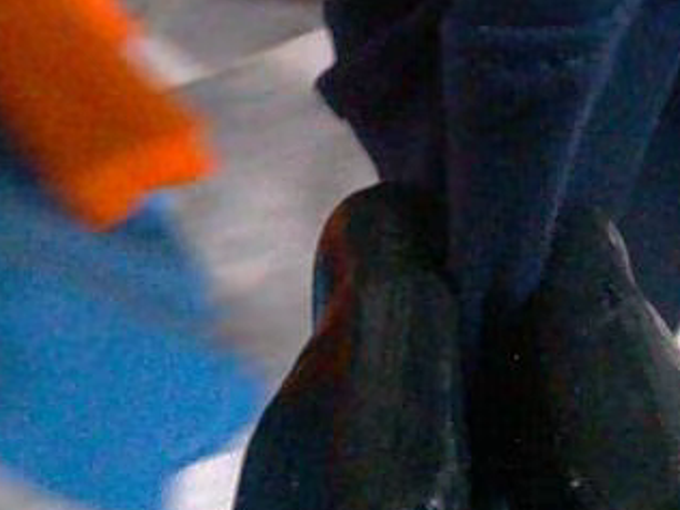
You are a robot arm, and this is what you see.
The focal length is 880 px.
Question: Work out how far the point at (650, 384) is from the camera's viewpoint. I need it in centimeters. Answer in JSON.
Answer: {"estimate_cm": 6.2}

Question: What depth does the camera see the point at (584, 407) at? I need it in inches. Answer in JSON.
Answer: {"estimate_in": 2.4}

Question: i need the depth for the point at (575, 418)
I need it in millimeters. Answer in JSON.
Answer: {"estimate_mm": 62}

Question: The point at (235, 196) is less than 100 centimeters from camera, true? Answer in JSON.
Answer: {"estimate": true}

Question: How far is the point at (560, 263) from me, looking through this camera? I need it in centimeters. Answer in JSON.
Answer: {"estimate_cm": 7.0}

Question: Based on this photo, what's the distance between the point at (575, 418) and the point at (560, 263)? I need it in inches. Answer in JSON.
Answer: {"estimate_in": 0.5}

